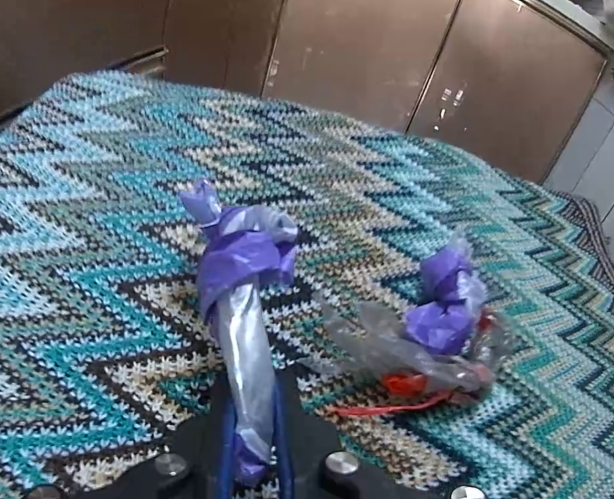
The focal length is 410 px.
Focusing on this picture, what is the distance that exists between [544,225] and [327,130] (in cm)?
24.2

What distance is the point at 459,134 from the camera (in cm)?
112.1

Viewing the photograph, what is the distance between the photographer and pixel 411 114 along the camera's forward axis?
112.9 centimetres

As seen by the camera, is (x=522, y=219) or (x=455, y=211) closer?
(x=455, y=211)

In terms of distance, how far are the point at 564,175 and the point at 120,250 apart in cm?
118.7

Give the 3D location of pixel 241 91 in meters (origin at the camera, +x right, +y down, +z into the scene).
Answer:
(-0.164, -0.423, 1.027)

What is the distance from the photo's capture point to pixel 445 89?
1054 millimetres

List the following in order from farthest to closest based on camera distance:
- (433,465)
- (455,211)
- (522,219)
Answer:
(522,219), (455,211), (433,465)

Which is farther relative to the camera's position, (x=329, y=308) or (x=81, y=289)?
(x=329, y=308)

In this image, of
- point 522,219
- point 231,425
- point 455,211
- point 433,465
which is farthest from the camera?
point 522,219

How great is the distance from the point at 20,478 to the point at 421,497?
5.13 inches

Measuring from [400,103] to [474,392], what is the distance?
1.078 meters

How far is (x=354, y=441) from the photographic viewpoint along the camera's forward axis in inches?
6.17

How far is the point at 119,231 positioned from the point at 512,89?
3.718ft

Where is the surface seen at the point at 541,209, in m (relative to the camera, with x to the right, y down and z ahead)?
(0.259, -0.048, 0.398)

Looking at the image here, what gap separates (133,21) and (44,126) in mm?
318

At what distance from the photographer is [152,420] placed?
13.7 cm

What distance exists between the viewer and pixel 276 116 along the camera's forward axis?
1.139 ft

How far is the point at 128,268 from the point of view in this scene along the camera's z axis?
0.611 feet

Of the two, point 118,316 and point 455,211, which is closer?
point 118,316

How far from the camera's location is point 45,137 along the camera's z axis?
0.243 m

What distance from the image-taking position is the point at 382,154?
1.162 ft

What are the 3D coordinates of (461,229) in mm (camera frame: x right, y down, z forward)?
(122, -17, 308)
